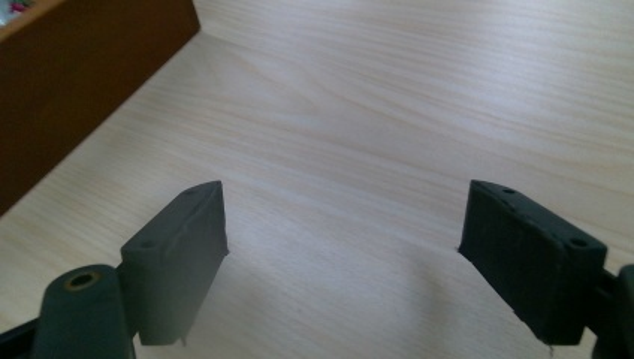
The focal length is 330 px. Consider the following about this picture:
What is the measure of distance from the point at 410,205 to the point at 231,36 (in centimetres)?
14.4

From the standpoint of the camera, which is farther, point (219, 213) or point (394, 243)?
point (394, 243)

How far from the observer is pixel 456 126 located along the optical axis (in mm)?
154

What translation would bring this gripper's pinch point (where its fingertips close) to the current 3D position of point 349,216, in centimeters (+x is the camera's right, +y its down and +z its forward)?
(0.4, 0.9, 2.0)

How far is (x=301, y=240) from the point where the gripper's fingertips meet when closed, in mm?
28

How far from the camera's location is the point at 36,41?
0.397ft

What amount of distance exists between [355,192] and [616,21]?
19.7 cm

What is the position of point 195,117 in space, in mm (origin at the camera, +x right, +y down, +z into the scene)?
(-60, -31, 162)

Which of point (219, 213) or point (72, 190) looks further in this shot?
point (72, 190)

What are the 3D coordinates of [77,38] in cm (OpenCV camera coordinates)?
(-9.9, -5.8, 13.4)

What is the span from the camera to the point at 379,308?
0.375 ft

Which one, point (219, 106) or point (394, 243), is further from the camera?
point (219, 106)

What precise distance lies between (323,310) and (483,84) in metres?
0.138

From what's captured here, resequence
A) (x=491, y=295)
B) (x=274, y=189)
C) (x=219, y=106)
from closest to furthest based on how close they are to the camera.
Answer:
(x=491, y=295) < (x=274, y=189) < (x=219, y=106)

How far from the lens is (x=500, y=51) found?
181mm

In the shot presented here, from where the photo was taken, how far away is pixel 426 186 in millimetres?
139

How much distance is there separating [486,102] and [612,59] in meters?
0.082

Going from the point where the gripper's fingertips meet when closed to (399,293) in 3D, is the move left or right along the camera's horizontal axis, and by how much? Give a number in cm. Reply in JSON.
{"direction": "right", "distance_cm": 2.1}

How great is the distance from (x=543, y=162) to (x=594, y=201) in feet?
0.078

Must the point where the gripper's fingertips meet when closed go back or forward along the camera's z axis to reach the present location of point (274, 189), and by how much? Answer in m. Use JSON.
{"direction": "forward", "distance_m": 0.027}

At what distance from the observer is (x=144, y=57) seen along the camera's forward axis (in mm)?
168

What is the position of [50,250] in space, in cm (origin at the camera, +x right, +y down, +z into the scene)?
(-10.5, 2.8, 12.7)

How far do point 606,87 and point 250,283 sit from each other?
0.647 ft

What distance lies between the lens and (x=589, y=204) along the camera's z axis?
13.2 cm

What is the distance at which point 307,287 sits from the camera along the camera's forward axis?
0.119m

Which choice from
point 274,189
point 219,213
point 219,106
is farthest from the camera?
point 219,106

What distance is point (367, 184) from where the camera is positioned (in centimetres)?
14.0
